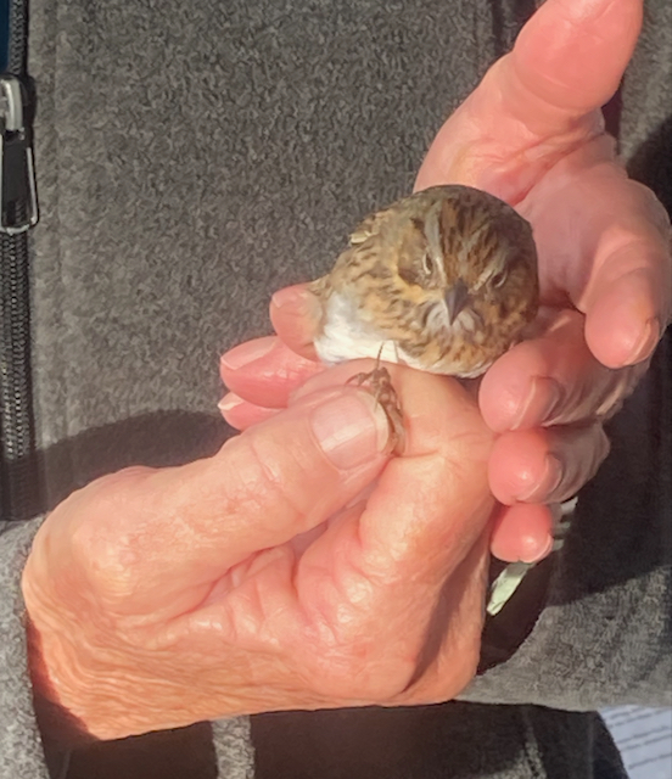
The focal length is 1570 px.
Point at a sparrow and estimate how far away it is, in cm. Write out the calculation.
Location: (430, 298)
Opposite edges: (430, 189), (488, 612)
Size in the image = sqrt((488 - 430)**2 + (612 - 189)**2) = 427 px
True size ~ 9.0 cm
Distance = focal length * true size / size in the image = 1570 * 9.0 / 427 = 33.1 cm
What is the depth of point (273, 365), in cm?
33.9
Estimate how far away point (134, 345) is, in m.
0.335
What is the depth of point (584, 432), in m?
0.292
